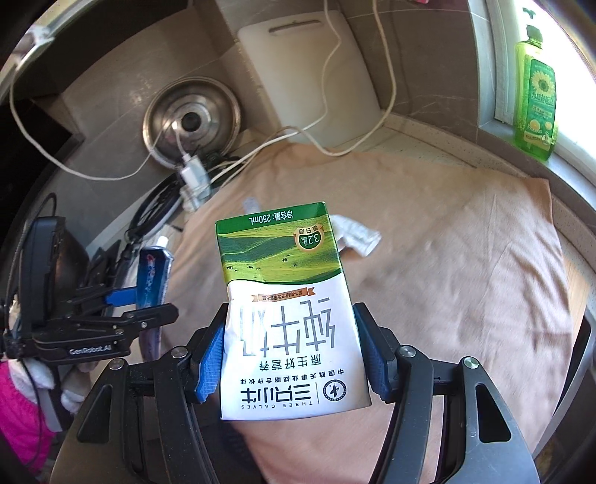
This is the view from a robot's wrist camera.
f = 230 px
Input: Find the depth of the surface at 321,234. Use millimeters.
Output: The estimated depth of the surface at 321,234 from the camera is 109 millimetres.
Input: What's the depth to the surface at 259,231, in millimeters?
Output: From where the picture was taken, the surface at 259,231 is about 111 millimetres away.
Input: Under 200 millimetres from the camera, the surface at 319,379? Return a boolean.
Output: true
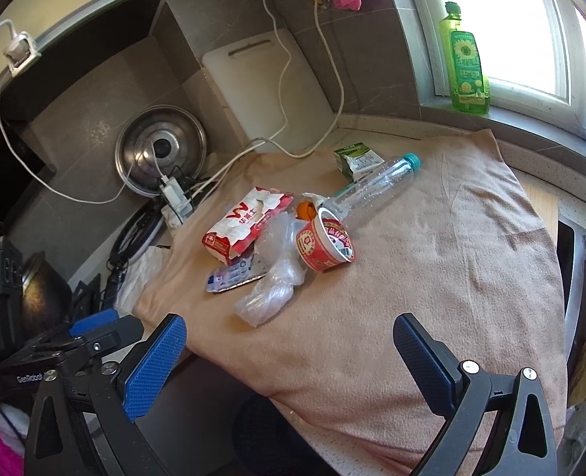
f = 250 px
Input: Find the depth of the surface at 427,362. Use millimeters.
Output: The estimated depth of the surface at 427,362 from the camera is 73 millimetres.
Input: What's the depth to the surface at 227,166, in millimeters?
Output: From where the picture was taken, the surface at 227,166 is about 519 millimetres away.
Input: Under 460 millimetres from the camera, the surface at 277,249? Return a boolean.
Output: true
